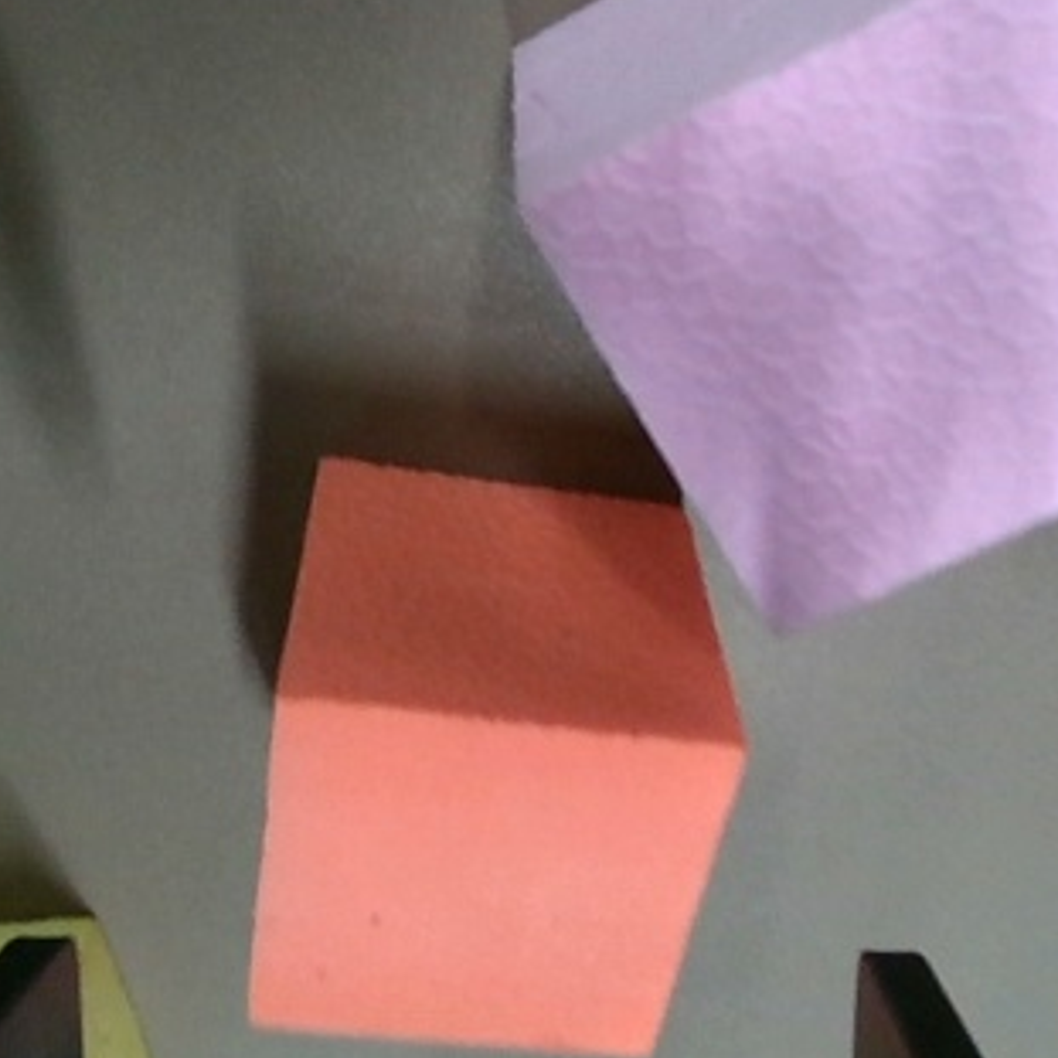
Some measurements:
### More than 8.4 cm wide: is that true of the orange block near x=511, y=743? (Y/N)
N

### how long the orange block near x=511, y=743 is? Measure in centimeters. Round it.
I'd guess 8 cm.

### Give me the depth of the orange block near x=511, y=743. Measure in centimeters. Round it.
16 cm, roughly.

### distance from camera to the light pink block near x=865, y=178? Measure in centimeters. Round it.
Estimated at 12 cm.

